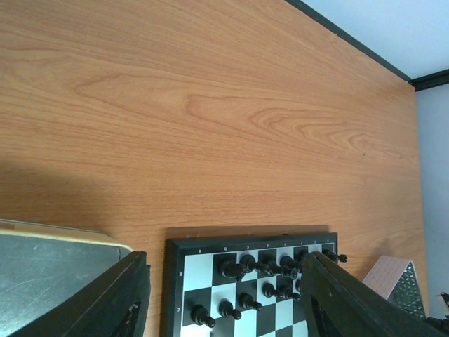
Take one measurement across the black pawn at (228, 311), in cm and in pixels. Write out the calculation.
Physical size ≈ 2.3 cm
Endpoints: (220, 304), (237, 320)
Size in the image = √((237 − 220)² + (320 − 304)²) = 23 px
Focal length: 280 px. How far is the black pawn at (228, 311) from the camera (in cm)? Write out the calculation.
Distance from the camera = focal length × physical size / size in the image = 280 × 2.3 / 23 = 28.0 cm
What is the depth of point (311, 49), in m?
0.443
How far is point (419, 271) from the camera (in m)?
0.642
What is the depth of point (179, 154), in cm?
28.3
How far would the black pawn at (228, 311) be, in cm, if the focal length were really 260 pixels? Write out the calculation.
Distance from the camera = focal length × physical size / size in the image = 260 × 2.3 / 23 = 26.0 cm
